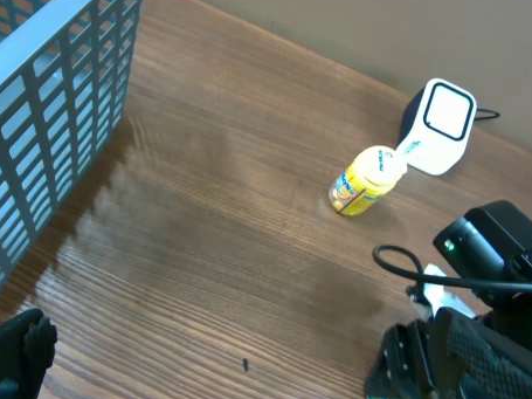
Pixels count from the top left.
the yellow-capped bottle span across ... 5 cm
the yellow-capped bottle major axis length ... 11 cm
